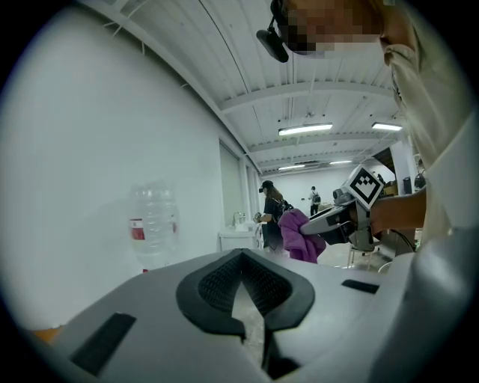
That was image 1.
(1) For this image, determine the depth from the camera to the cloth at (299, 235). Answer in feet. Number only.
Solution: 0.7
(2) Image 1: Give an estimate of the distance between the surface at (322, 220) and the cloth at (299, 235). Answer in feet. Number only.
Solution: 0.2
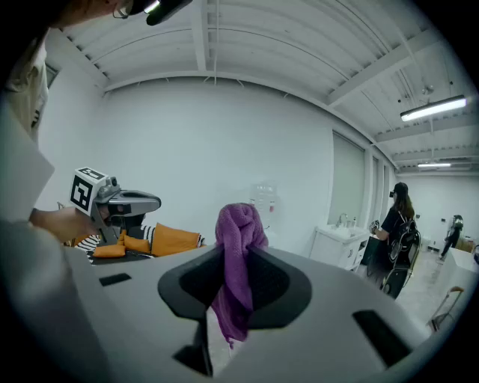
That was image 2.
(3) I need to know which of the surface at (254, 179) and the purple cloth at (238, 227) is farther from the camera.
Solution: surface at (254, 179)
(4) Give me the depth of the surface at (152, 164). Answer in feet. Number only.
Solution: 3.9
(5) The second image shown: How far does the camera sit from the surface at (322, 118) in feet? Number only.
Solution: 5.3
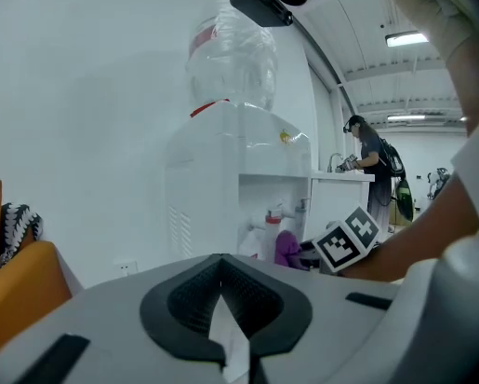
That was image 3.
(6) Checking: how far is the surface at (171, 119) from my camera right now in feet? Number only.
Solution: 1.5
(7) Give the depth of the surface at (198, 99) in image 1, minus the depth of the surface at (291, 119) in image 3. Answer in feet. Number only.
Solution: 1.6
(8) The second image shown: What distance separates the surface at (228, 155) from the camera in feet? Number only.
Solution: 4.4
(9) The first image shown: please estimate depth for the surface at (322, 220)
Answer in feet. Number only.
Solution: 0.7
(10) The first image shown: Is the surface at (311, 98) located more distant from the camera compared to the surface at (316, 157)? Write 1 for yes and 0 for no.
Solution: 0
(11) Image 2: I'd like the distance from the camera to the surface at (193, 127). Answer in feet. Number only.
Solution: 4.1
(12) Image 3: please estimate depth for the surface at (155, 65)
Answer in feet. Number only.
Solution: 1.2
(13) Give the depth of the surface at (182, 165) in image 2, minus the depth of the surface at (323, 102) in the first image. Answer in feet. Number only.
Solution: -1.6
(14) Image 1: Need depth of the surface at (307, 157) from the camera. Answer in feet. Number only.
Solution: 13.3
